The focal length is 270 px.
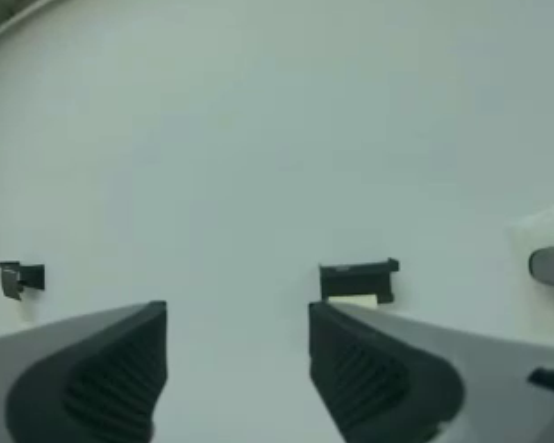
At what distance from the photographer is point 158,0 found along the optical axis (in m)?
0.806

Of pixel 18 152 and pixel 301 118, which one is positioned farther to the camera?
pixel 18 152

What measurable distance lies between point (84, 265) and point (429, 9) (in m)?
1.431

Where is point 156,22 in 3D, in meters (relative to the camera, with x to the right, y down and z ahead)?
(-0.460, -0.762, 0.797)

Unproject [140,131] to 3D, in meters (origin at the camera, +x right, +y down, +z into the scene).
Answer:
(-0.445, -0.286, 0.774)

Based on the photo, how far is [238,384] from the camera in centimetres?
69.5

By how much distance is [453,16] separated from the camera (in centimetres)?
65.4

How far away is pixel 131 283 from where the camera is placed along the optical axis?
750mm

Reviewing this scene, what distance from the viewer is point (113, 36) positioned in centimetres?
82.5

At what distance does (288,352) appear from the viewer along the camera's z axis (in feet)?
2.246

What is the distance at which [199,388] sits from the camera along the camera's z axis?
708 millimetres

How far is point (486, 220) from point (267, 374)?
2.269 ft

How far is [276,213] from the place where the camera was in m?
0.704

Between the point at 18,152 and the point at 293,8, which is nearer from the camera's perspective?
the point at 293,8

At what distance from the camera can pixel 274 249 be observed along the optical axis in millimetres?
701

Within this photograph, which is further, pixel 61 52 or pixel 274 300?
pixel 61 52

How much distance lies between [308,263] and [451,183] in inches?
16.76

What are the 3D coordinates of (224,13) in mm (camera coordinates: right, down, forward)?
(-174, -728, 758)

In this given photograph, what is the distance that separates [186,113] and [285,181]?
37.8cm

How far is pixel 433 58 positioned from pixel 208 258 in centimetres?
87.8

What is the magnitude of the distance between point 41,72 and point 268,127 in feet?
3.925
